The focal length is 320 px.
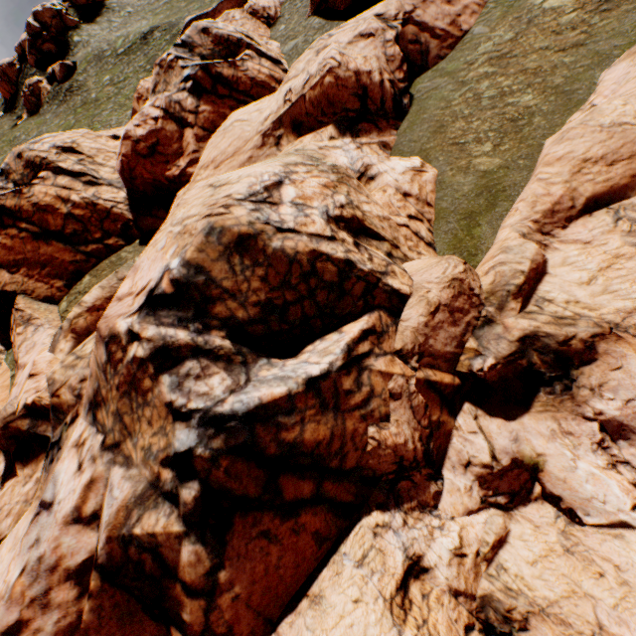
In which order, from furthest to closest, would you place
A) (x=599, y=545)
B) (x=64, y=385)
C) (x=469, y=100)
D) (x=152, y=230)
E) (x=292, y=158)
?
(x=152, y=230) > (x=469, y=100) > (x=64, y=385) > (x=292, y=158) > (x=599, y=545)

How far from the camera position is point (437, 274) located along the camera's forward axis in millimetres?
8844

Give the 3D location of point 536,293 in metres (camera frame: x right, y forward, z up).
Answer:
(5.81, 8.47, 0.65)

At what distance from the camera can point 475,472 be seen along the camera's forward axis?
304 inches

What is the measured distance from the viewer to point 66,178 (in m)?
23.7

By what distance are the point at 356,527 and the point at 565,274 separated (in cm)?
833

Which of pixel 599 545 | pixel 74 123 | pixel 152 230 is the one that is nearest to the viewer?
pixel 599 545

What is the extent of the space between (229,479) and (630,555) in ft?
25.5

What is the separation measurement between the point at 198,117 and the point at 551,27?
67.1 feet

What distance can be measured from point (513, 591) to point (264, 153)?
19.5m

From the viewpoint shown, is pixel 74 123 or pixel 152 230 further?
pixel 74 123

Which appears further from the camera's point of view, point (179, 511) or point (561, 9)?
point (561, 9)

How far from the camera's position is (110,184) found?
80.0 ft

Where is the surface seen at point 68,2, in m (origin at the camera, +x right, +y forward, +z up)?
(-45.22, 57.53, 57.08)

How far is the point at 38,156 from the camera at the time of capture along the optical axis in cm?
2416

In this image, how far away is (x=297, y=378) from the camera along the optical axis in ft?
23.5

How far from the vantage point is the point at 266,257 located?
26.3 feet

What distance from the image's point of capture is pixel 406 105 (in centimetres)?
1641

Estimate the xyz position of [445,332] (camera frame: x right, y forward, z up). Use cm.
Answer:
(339, 843, -38)

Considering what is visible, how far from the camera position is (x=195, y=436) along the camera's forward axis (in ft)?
21.7

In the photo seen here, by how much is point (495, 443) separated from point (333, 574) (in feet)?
15.5

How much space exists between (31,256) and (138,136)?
11769 millimetres
